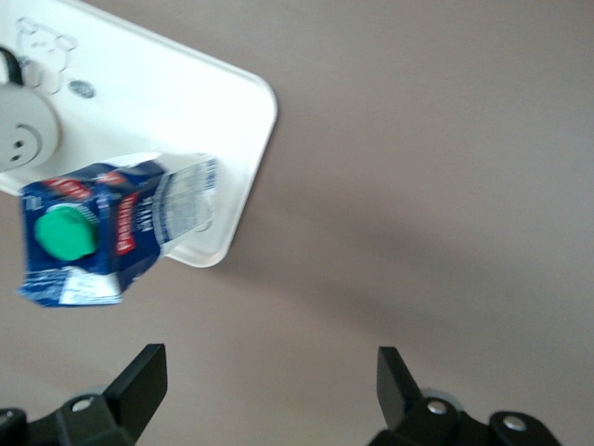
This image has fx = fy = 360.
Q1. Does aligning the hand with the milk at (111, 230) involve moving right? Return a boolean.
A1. False

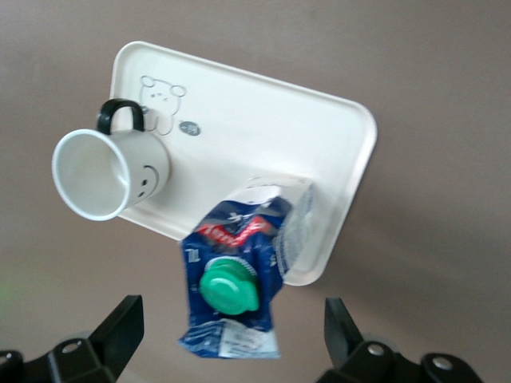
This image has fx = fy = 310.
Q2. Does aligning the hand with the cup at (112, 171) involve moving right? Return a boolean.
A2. False

